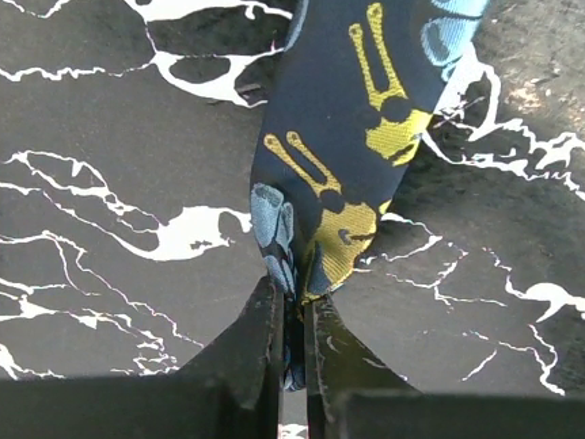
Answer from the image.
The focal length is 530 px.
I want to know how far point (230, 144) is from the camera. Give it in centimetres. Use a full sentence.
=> Point (230, 144) lies at roughly 13.1 cm from the camera.
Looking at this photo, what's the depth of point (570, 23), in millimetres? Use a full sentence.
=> Measured from the camera, point (570, 23) is 103 mm away.
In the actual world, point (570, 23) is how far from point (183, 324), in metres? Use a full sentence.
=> The straight-line distance between point (570, 23) and point (183, 324) is 0.133 m.
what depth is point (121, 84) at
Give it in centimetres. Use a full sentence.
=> In this image, the depth of point (121, 84) is roughly 12.8 cm.
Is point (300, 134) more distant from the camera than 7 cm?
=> Yes.
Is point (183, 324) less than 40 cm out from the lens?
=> Yes.
